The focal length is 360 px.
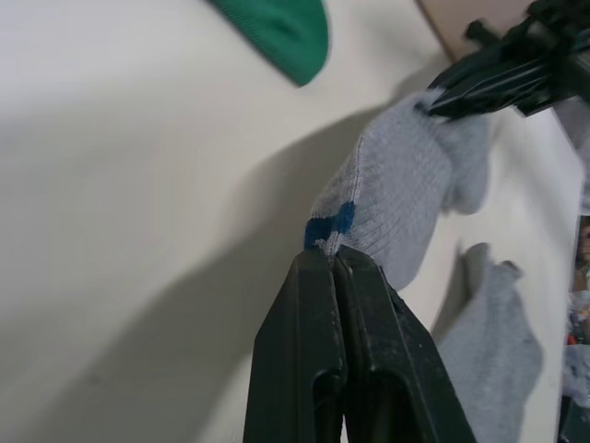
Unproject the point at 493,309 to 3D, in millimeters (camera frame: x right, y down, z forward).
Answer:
(126, 56, 228)

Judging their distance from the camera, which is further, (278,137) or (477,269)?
(477,269)

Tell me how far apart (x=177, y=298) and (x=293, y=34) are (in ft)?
0.411

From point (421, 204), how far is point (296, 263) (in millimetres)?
104

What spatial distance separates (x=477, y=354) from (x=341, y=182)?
15.2 cm

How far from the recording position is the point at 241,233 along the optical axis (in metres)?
0.125

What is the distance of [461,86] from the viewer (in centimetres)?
19.2

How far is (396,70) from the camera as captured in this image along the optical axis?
246 millimetres

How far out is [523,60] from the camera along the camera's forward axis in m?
0.194

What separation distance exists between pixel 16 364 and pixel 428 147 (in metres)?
0.181

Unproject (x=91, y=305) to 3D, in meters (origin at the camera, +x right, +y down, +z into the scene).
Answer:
(-0.051, 0.021, 0.091)

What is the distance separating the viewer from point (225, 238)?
12.1cm

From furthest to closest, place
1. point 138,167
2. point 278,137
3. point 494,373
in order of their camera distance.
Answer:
point 494,373
point 278,137
point 138,167

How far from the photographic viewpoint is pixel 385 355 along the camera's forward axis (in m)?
0.058

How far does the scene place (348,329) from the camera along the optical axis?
0.065 meters

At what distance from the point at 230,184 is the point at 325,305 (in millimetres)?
74

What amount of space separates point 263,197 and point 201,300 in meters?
0.045

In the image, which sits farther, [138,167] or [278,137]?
[278,137]

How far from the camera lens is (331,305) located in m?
0.067

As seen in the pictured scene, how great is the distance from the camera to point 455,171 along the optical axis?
20.8cm

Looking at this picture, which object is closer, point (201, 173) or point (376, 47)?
point (201, 173)

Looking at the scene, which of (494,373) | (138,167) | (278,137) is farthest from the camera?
(494,373)

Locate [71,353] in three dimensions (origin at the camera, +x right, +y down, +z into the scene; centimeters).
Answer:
(-5.3, 3.1, 8.5)
